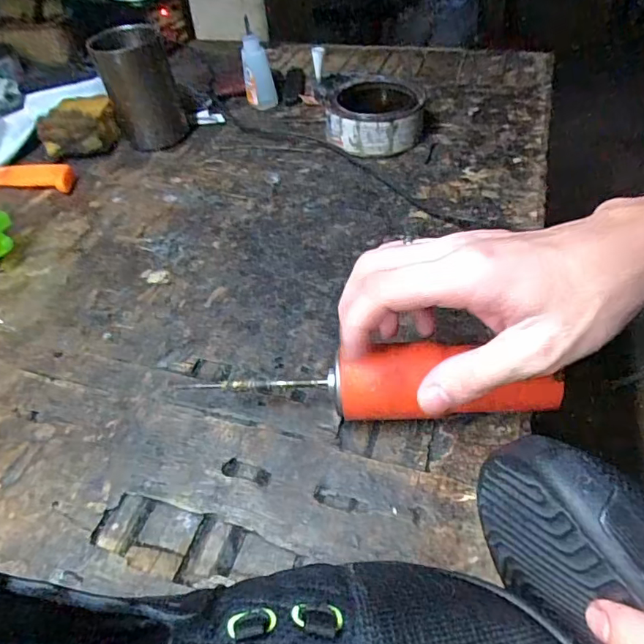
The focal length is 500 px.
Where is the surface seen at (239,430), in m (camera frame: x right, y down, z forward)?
(-0.052, 0.068, 0.315)

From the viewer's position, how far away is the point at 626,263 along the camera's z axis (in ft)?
0.696

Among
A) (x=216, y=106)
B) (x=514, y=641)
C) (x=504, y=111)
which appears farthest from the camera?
(x=216, y=106)

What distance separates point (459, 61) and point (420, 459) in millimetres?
607

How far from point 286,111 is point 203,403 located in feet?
1.404

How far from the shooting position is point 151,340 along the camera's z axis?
374 mm

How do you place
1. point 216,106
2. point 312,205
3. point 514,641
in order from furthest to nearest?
point 216,106 > point 312,205 > point 514,641

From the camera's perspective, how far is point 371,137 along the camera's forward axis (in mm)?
510

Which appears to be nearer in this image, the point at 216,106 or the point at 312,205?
the point at 312,205

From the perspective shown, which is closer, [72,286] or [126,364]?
[126,364]

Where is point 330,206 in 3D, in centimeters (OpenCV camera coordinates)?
(0.8, -11.1, 47.7)

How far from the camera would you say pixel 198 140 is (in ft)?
1.941

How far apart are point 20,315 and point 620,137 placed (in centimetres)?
63.4

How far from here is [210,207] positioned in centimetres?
48.9

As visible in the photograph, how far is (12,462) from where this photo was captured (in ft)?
1.026

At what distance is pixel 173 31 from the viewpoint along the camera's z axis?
792 mm

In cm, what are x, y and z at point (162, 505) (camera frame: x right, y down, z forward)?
(-9.2, 10.5, 28.6)

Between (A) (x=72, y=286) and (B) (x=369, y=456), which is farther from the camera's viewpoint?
(A) (x=72, y=286)

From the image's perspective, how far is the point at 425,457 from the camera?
29.3 cm

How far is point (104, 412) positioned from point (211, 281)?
0.444 feet

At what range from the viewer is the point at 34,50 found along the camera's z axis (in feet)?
2.619

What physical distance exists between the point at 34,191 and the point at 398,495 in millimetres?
492

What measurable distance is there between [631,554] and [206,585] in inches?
7.64
